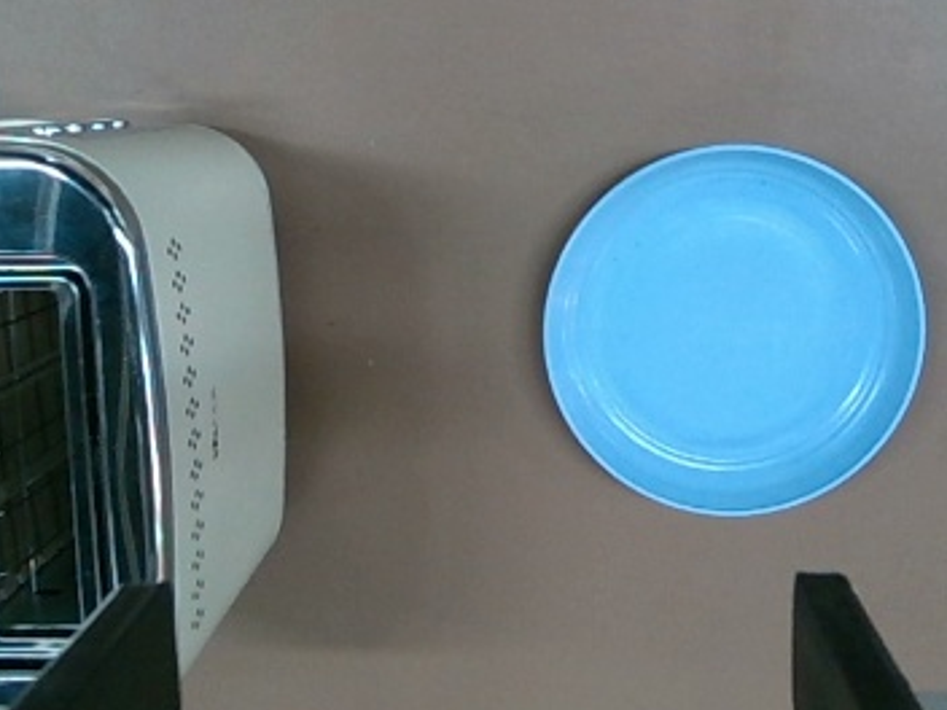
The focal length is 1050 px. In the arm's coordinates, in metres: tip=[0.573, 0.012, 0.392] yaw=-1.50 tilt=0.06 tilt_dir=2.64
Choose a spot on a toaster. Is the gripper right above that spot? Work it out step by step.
Toaster: at (176, 332)
Where the gripper would land: (561, 223)
Offset right in the image ≈ -0.148 m
Offset up in the image ≈ -0.017 m
Image right, in the arm's axes = (cos(yaw), sin(yaw)) = (cos(-1.50), sin(-1.50)) = (0.071, -0.997)
Image up, in the arm's axes = (-sin(yaw), cos(yaw)) = (0.997, 0.071)
Move = offset right · image right + offset up · image up = -0.148 · (0.071, -0.997) + (-0.017) · (0.997, 0.071) = (-0.027, 0.146) m
New position = tip + move = (0.573, 0.012) + (-0.027, 0.146) = (0.546, 0.158) m
Distance to move = √((-0.027)² + 0.146²) = 0.148 m
Lined up (within 0.02 m)? 0.148 ≥ 0.02, so no
